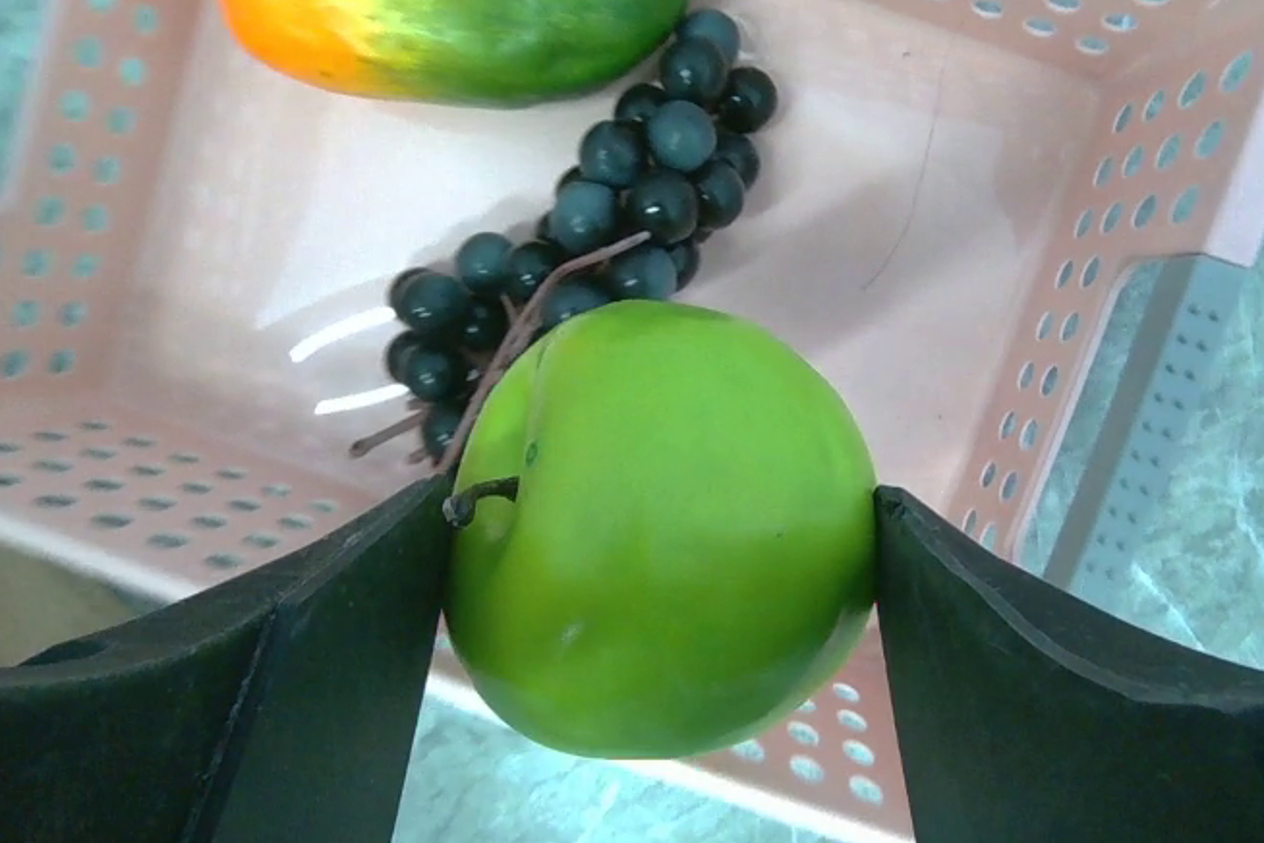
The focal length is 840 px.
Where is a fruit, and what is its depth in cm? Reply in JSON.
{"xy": [658, 592], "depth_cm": 11.6}
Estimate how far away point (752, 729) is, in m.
0.126
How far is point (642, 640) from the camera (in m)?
0.116
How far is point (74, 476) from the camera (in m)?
0.209
